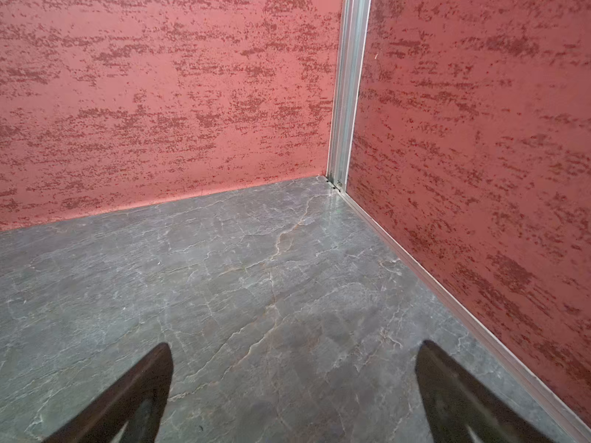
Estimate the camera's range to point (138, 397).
76 millimetres

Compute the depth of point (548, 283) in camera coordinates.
241 millimetres

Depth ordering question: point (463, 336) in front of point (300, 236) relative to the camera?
Yep

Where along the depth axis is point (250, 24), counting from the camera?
358 millimetres

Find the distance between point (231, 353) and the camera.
229 millimetres

